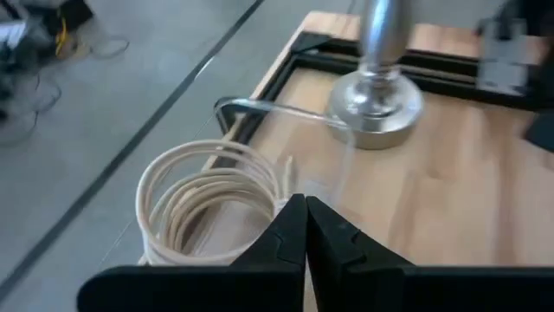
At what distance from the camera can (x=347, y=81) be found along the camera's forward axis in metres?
0.396

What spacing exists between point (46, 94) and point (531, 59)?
8.873ft

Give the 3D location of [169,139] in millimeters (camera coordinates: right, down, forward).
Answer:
(-655, -111, 1663)

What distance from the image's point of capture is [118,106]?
189.9 cm

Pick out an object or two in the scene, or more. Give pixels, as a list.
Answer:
- coiled white cable (209, 201)

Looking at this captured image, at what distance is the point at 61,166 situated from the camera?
5.373 feet

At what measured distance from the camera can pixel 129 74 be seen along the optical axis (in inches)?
82.63

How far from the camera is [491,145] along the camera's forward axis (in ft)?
1.159

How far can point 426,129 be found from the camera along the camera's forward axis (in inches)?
14.98

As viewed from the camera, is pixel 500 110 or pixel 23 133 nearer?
pixel 500 110

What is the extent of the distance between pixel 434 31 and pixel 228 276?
581mm

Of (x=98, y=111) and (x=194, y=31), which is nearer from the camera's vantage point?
(x=98, y=111)

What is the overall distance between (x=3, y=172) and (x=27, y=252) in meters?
0.653

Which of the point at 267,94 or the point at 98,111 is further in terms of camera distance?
the point at 98,111

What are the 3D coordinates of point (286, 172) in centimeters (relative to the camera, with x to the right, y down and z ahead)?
(1.0, 1.7, 36.7)

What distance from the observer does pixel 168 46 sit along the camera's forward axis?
226.2cm

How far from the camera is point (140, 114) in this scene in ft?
5.973

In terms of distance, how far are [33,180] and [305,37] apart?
1866 mm
